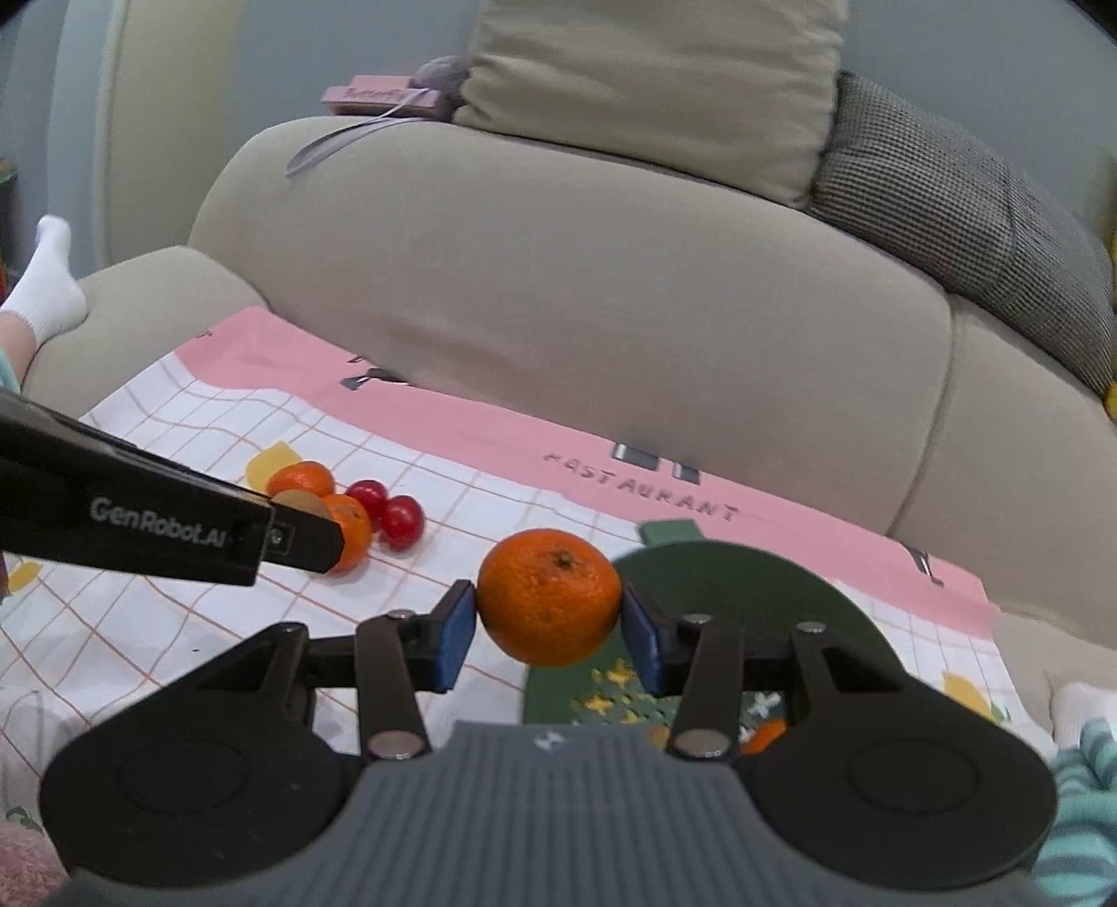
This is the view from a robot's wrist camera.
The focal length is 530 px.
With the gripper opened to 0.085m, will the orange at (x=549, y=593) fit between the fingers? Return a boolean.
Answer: true
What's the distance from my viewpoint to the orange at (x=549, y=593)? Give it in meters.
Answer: 0.129m
